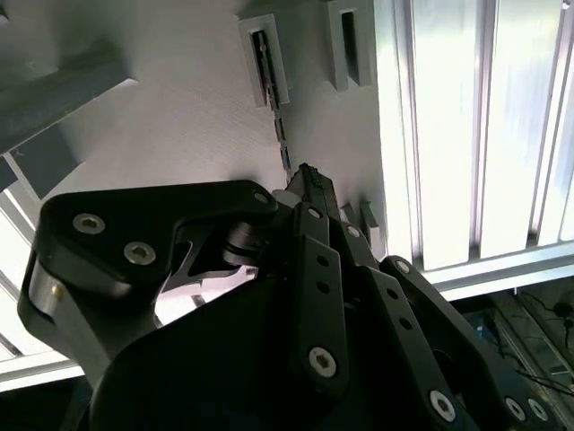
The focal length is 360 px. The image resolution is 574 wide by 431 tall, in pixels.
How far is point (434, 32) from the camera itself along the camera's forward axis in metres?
0.17

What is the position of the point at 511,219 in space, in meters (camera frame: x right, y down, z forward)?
(0.147, 0.005, 0.230)

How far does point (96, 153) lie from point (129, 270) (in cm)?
14.1

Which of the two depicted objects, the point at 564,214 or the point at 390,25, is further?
the point at 564,214

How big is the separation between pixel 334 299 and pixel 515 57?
0.17m

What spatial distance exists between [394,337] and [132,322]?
57 millimetres

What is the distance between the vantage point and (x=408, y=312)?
92mm

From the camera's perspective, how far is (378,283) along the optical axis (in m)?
0.10

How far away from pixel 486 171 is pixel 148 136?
0.19 meters

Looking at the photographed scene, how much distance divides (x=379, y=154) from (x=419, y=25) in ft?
0.21

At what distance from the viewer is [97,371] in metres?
0.07

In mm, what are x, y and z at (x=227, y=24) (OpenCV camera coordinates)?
(-26, -84, 158)

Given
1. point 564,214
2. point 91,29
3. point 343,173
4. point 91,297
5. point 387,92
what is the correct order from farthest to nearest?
1. point 564,214
2. point 343,173
3. point 387,92
4. point 91,29
5. point 91,297

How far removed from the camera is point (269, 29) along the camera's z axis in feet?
0.45

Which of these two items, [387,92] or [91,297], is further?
[387,92]

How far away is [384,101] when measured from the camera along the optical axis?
0.18 meters

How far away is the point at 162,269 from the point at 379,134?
0.15 m

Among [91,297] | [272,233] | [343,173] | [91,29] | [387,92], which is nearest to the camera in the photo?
[91,297]

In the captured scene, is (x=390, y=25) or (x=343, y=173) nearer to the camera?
(x=390, y=25)

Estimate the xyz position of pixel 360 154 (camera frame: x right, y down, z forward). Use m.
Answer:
(0.041, -0.032, 0.196)

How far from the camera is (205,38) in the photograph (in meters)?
0.16

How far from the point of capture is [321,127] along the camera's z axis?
0.611 feet

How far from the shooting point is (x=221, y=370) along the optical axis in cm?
6.4
